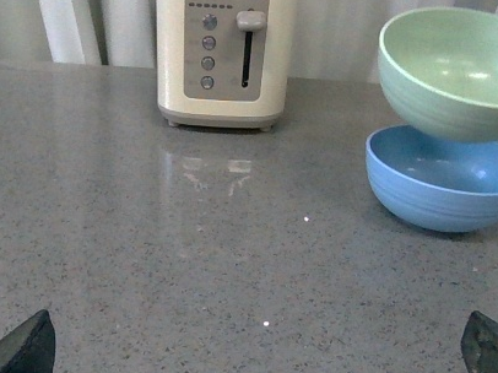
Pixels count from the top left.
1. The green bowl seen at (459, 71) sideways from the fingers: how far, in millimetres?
224 right
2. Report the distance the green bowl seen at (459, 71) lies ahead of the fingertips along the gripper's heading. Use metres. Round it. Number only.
0.38
